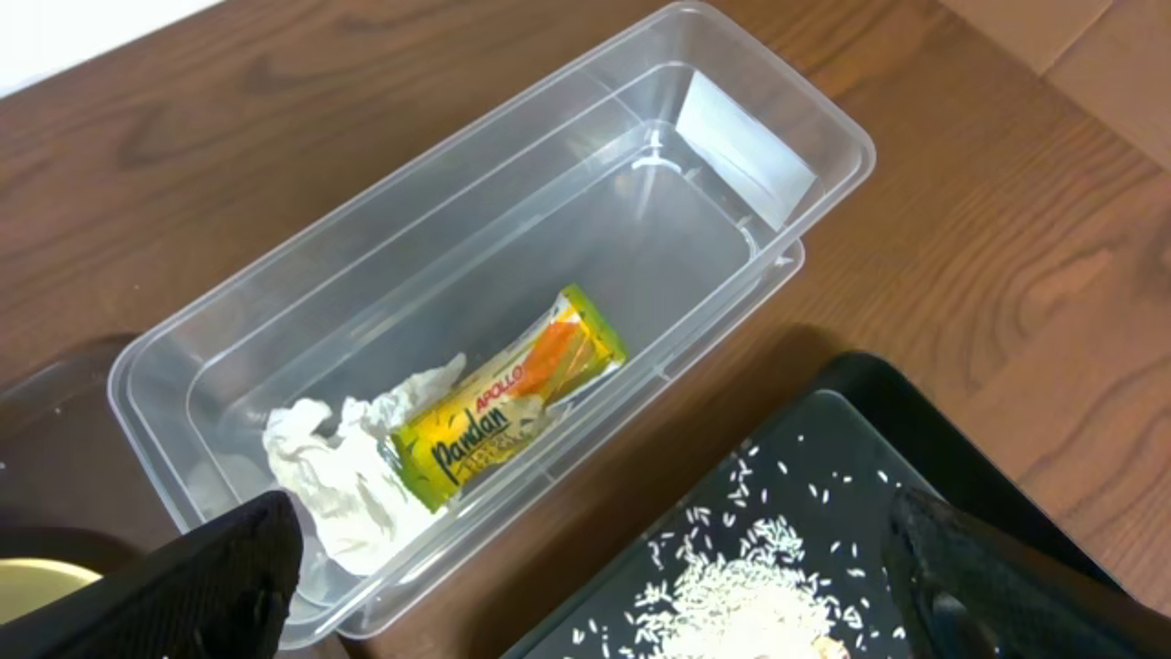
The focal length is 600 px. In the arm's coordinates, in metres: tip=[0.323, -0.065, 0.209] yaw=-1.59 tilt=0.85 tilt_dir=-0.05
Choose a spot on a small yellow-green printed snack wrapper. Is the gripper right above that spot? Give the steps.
Small yellow-green printed snack wrapper: pixel (482, 423)
Going straight down, the gripper lands at: (568, 579)
Gap right in the image ≈ -0.044 m
Gap up in the image ≈ 0.071 m
Image right, in the arm's axes = (cos(yaw), sin(yaw)) = (cos(-1.59), sin(-1.59)) = (-0.019, -1.000)
Image up, in the arm's axes = (-sin(yaw), cos(yaw)) = (1.000, -0.019)
Move = gap right × image right + gap up × image up = -0.044 × (-0.019, -1.000) + 0.071 × (1.000, -0.019) = (0.072, 0.043) m
Goal = tip + move = (0.323, -0.065) + (0.072, 0.043) = (0.395, -0.022) m
Distance to move = √(0.072² + 0.043²) = 0.084 m
Lined up (within 0.02 m)? 0.084 ≥ 0.02, so no
